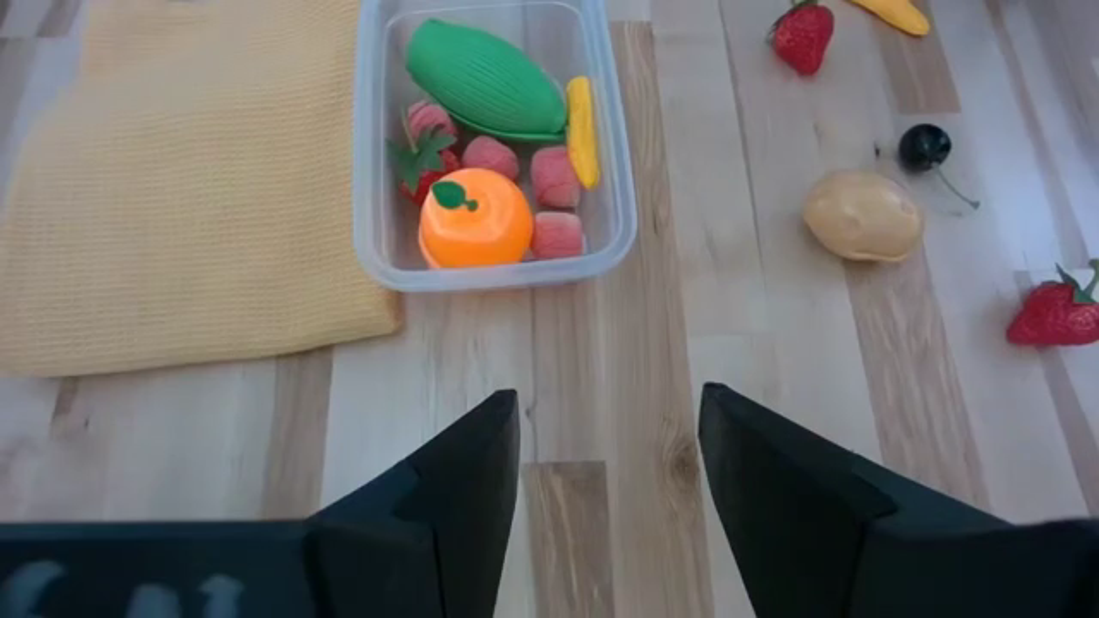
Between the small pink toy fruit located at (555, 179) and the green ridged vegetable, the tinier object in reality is the small pink toy fruit.
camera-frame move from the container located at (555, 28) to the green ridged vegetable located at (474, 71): 4.0 cm to the left, 5.2 cm down and 6.0 cm back
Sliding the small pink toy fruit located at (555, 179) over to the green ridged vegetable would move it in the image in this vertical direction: up.
